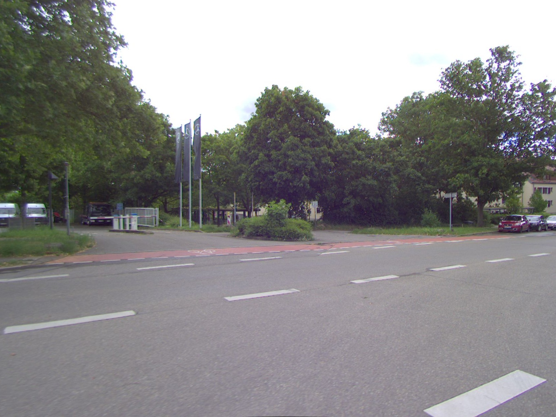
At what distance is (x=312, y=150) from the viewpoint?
28243mm

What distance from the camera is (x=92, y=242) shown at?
1479 cm

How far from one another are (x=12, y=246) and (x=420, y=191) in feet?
100

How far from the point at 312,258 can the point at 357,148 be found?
25183 mm

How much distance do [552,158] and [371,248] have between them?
24433 mm

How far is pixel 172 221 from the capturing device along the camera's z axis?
30.6 m

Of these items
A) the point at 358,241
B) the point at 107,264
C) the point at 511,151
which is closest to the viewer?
the point at 107,264

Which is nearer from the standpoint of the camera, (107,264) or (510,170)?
(107,264)

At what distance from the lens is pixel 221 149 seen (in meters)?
42.5

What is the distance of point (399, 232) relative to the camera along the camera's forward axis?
23875mm

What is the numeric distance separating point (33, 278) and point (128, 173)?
2955cm

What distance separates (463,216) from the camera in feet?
141

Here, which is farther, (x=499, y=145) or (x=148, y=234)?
(x=499, y=145)

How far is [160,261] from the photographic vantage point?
1000 cm

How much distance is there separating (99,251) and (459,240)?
16.2 m

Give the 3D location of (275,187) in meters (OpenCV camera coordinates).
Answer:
(-0.24, -1.67, 28.44)

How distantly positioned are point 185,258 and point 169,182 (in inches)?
1152

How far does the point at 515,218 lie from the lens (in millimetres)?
28523

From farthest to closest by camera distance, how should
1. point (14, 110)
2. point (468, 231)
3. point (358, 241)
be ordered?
point (468, 231) > point (358, 241) > point (14, 110)

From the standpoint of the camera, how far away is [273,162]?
92.9 feet

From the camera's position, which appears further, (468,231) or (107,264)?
(468,231)

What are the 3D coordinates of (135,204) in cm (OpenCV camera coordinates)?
(-1635, -46, 3966)

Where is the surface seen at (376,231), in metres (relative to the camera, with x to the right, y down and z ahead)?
(7.18, 1.59, 24.81)
